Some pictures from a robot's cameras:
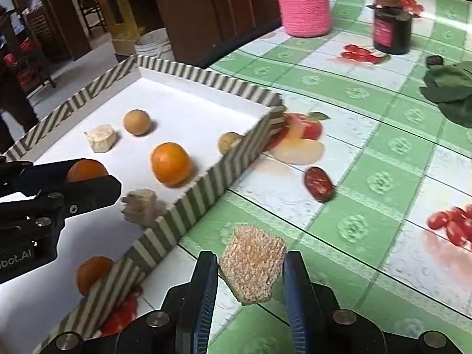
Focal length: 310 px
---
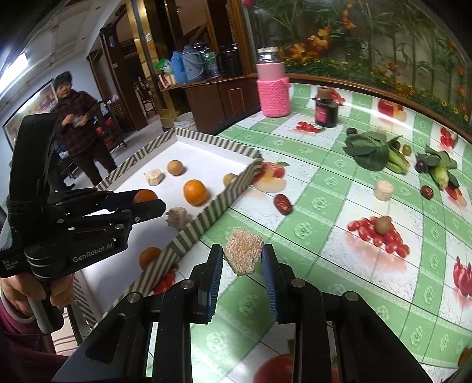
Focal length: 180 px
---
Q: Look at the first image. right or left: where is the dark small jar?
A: Right
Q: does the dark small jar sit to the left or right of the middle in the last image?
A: Right
